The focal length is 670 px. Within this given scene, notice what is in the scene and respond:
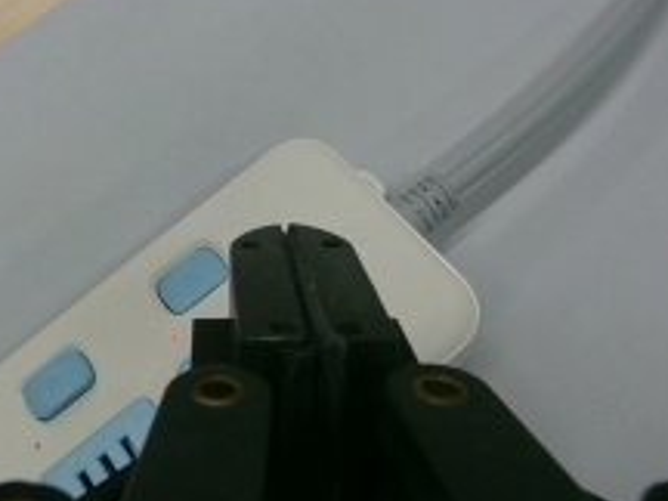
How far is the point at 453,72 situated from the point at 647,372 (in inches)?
4.02

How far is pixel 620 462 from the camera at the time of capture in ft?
0.57

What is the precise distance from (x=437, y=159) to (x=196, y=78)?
86mm

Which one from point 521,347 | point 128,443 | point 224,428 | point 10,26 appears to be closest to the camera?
point 224,428

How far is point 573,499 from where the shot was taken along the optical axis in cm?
6.0

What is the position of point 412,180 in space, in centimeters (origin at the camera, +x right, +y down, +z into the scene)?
(2.2, -2.1, 20.5)

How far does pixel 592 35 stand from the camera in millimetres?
218

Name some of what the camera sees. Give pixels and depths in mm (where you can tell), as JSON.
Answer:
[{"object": "white power strip", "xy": [47, 335], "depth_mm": 165}, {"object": "grey cable", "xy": [567, 81]}, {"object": "blue buttons", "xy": [193, 279], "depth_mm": 167}]

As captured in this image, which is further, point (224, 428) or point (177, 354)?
point (177, 354)

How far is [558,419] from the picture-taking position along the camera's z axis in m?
0.18

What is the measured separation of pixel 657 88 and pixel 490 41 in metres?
0.05

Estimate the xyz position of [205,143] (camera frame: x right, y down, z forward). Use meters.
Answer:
(-0.043, -0.035, 0.217)

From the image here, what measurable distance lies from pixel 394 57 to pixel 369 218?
0.08 meters

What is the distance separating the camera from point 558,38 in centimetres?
21.9

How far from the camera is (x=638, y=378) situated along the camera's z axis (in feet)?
0.59

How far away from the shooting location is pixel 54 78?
0.763 ft

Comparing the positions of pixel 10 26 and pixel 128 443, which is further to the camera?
pixel 10 26

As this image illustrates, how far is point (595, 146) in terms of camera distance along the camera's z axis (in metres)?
0.20
